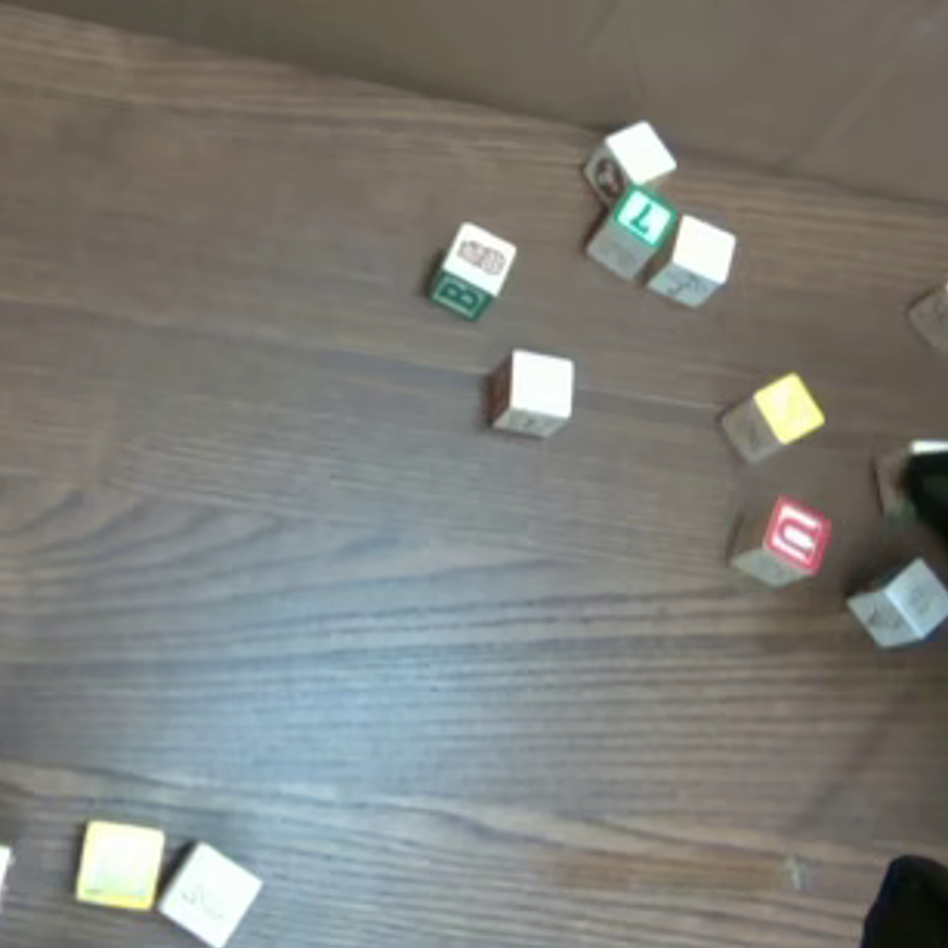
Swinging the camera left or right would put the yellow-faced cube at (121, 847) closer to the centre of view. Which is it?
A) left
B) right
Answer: A
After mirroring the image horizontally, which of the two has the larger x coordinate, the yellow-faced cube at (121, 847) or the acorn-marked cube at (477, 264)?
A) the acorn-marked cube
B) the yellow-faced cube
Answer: B
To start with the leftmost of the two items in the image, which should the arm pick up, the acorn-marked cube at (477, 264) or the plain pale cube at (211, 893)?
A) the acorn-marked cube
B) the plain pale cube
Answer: B
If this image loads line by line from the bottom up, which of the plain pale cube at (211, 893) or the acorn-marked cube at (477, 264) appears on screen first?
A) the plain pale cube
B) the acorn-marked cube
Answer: A
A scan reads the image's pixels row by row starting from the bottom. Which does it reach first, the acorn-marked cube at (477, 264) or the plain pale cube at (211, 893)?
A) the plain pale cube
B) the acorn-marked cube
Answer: A
